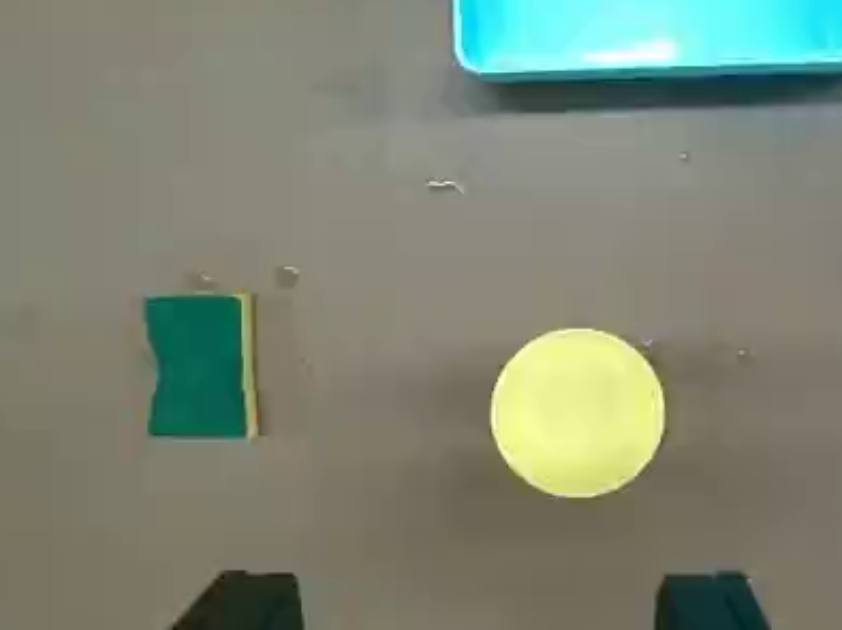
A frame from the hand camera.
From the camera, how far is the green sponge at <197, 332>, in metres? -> 0.602 m
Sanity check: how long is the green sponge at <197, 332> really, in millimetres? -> 105 mm
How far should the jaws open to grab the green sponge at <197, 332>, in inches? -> 2.7 in
